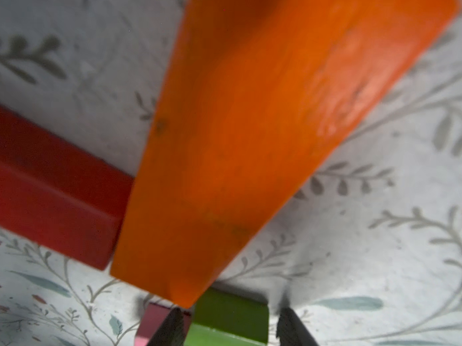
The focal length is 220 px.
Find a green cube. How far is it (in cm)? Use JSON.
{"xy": [228, 332], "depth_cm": 8.5}
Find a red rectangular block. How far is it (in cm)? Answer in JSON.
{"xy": [4, 170], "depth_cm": 5.1}
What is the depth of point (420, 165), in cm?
5.1
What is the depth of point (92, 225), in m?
0.058
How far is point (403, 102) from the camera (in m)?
0.044
